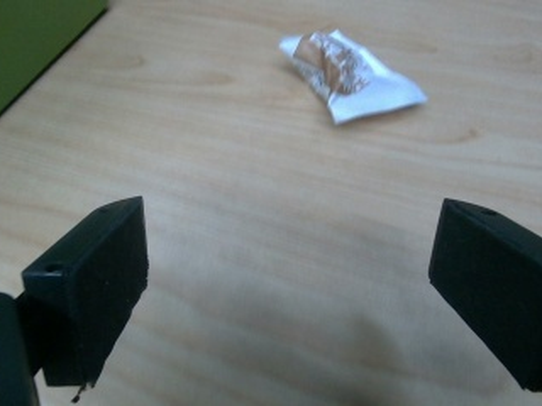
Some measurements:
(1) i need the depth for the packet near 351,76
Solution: about 16.7 cm
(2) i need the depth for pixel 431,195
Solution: about 14.9 cm
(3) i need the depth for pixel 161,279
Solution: about 12.6 cm
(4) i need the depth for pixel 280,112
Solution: about 17.3 cm
